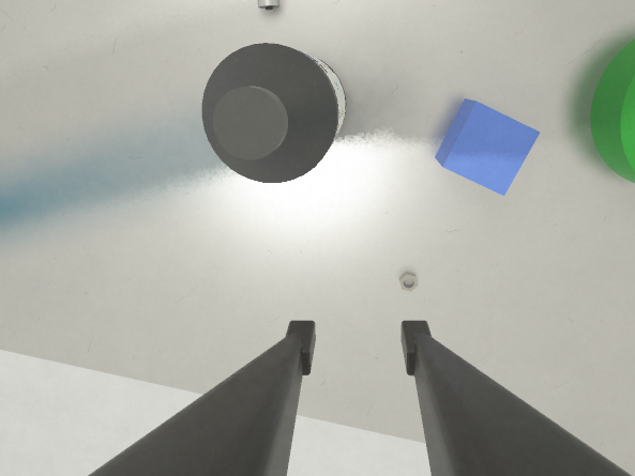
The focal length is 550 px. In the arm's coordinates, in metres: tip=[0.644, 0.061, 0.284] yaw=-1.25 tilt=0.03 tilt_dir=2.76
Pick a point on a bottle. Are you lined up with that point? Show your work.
Bottle: pixel (266, 118)
Where the gripper would land: (364, 176)
Gap right in the image: about -0.039 m
Gap up in the image: about 0.053 m
Image right, in the arm's axes = (cos(yaw), sin(yaw)) = (cos(-1.25), sin(-1.25)) = (0.315, -0.949)
Image up, in the arm's axes = (-sin(yaw), cos(yaw)) = (0.949, 0.315)
Move = gap right * image right + gap up * image up = -0.039 * (0.315, -0.949) + 0.053 * (0.949, 0.315) = (0.038, 0.054) m
New position = tip + move = (0.644, 0.061) + (0.038, 0.054) = (0.682, 0.115) m
Length of the move = sqrt(0.038^2 + 0.054^2) = 0.066 m
Lined up (within 0.02 m)? 0.066 >= 0.02, so no
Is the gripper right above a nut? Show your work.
Nut: pixel (408, 286)
Where the gripper would land: (364, 176)
Gap right in the image: about 0.034 m
Gap up in the image: about -0.086 m
Image right, in the arm's axes = (cos(yaw), sin(yaw)) = (cos(-1.25), sin(-1.25)) = (0.315, -0.949)
Image up, in the arm's axes = (-sin(yaw), cos(yaw)) = (0.949, 0.315)
Move = gap right * image right + gap up * image up = 0.034 * (0.315, -0.949) + (-0.086) * (0.949, 0.315) = (-0.071, -0.059) m
New position = tip + move = (0.644, 0.061) + (-0.071, -0.059) = (0.573, 0.002) m
Length of the move = sqrt((-0.071)^2 + (-0.059)^2) = 0.092 m
Lined up (within 0.02 m)? 0.092 >= 0.02, so no
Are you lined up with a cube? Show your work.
Cube: pixel (485, 146)
Where the gripper would land: (364, 176)
Gap right in the image: about 0.077 m
Gap up in the image: about 0.026 m
Image right, in the arm's axes = (cos(yaw), sin(yaw)) = (cos(-1.25), sin(-1.25)) = (0.315, -0.949)
Image up, in the arm's axes = (-sin(yaw), cos(yaw)) = (0.949, 0.315)
Move = gap right * image right + gap up * image up = 0.077 * (0.315, -0.949) + 0.026 * (0.949, 0.315) = (0.049, -0.065) m
New position = tip + move = (0.644, 0.061) + (0.049, -0.065) = (0.693, -0.004) m
Length of the move = sqrt(0.049^2 + (-0.065)^2) = 0.081 m
Lined up (within 0.02 m)? 0.081 >= 0.02, so no
